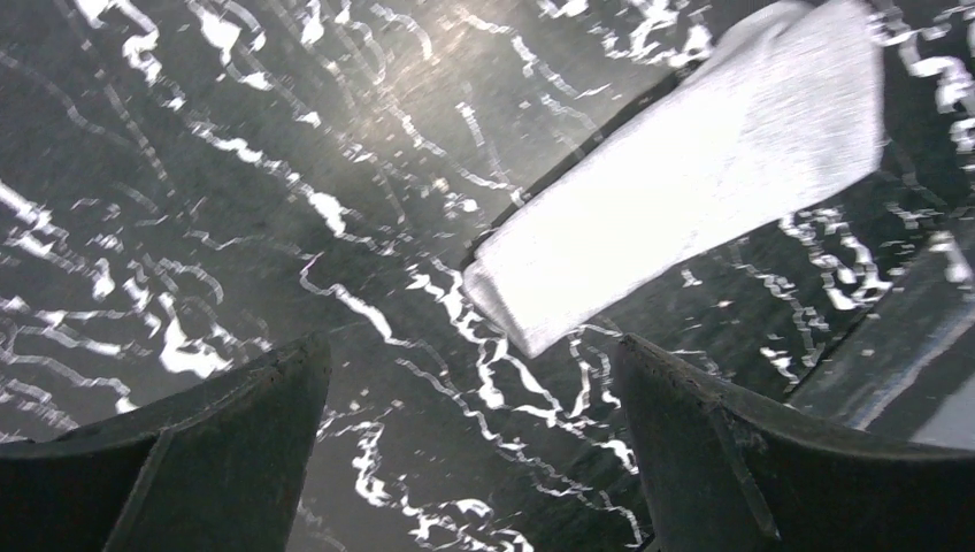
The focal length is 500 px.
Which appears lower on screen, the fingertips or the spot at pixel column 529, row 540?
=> The spot at pixel column 529, row 540 is lower in the 2D image.
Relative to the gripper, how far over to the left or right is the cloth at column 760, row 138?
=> About 17.6 cm to the right, I think.
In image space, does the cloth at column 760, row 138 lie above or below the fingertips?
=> The cloth at column 760, row 138 appears above the fingertips in the image.
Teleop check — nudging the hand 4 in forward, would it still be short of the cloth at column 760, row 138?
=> Yes.
